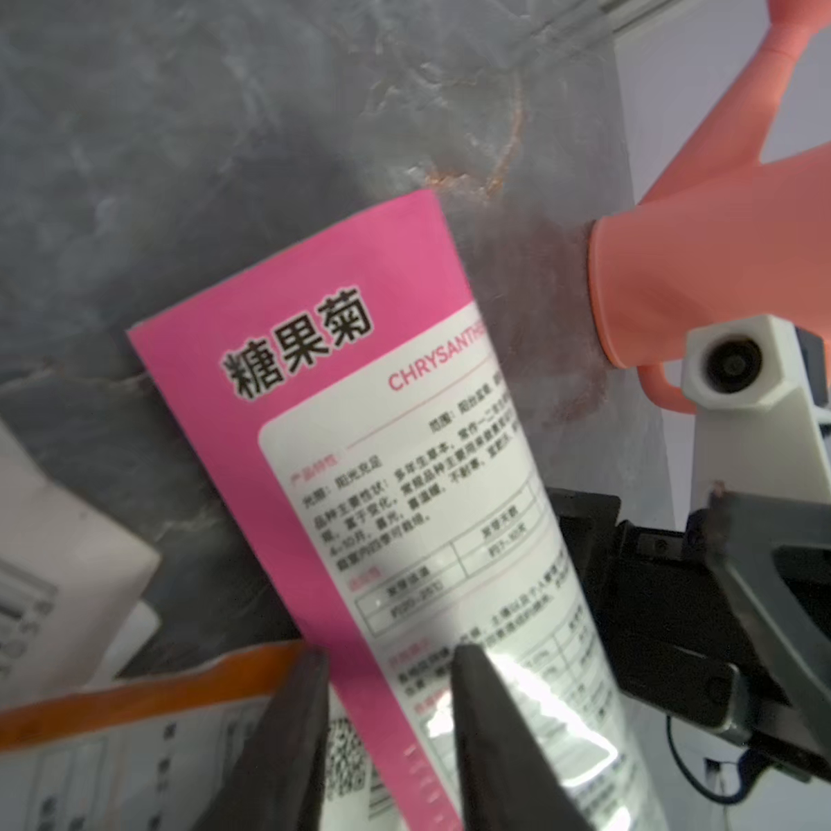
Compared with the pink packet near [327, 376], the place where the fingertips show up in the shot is lower.
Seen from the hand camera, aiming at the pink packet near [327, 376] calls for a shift up.
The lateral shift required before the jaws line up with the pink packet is 1 cm left.
